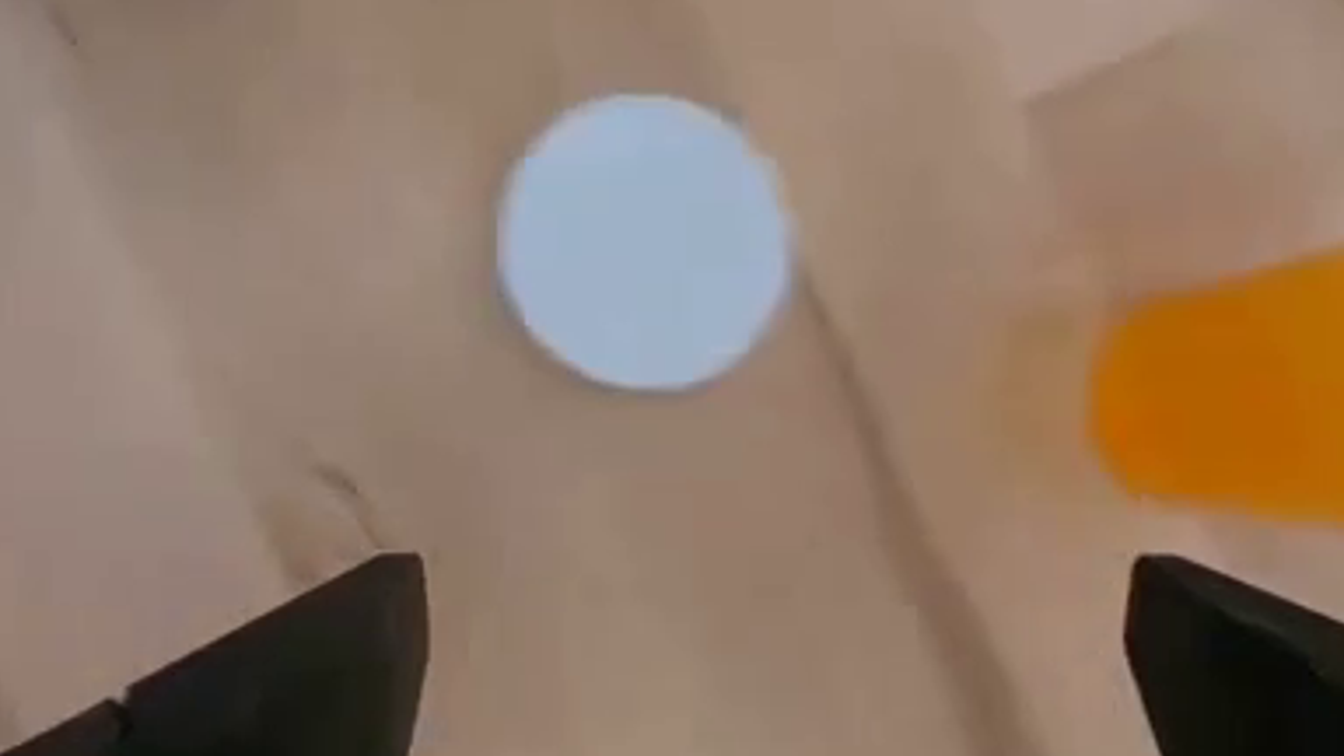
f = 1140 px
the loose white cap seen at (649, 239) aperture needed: 4.6 cm
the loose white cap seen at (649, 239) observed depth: 17.7 cm
